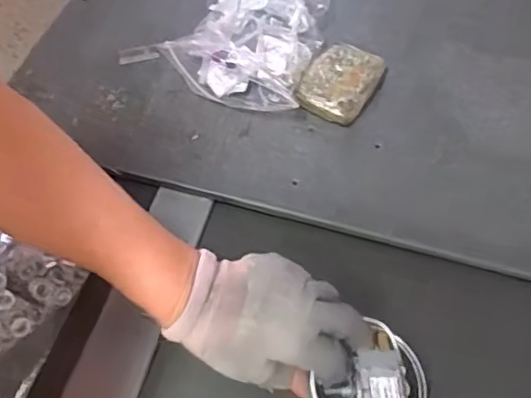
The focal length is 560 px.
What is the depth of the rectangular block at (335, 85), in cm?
54.0
